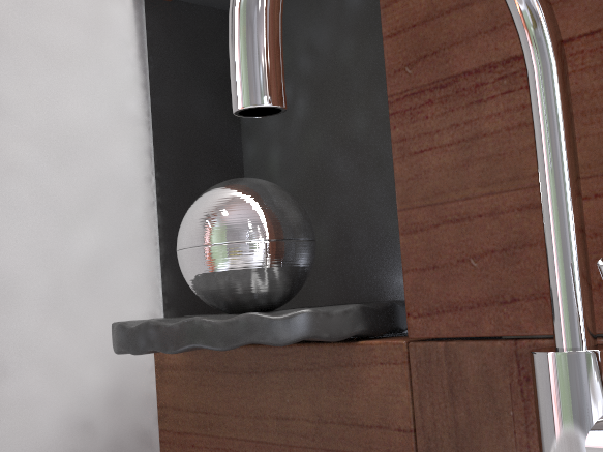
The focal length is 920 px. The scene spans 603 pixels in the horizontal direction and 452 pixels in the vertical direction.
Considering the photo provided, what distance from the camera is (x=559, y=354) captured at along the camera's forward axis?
0.40 metres

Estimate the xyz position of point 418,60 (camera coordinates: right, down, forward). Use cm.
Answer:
(7, -10, 56)

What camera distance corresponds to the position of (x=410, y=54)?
57 centimetres

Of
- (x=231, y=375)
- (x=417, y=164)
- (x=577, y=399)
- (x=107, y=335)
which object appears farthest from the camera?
(x=107, y=335)

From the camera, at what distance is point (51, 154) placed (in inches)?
30.4

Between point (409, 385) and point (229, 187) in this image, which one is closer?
point (409, 385)

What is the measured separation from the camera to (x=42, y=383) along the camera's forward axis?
2.44ft

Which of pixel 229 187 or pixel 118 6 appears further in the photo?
pixel 118 6

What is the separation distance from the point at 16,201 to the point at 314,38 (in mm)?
293

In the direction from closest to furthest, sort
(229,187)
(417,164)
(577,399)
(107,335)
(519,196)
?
(577,399), (519,196), (417,164), (229,187), (107,335)

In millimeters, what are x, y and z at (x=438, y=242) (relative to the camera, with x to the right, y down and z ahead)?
(82, 10, 549)

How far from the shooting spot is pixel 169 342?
597mm

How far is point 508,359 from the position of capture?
1.67 feet

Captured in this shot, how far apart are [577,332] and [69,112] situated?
1.69ft

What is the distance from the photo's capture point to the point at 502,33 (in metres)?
0.51

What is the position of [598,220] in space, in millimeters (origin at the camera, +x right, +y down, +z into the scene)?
(150, -3, 464)

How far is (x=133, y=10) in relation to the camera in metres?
0.84

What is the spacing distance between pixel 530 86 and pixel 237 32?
171 millimetres

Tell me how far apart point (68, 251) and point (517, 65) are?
0.43 m

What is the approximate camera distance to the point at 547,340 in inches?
19.3

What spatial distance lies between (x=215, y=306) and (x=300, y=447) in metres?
0.12

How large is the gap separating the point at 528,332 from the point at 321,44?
40cm

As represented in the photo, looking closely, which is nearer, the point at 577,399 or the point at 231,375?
the point at 577,399
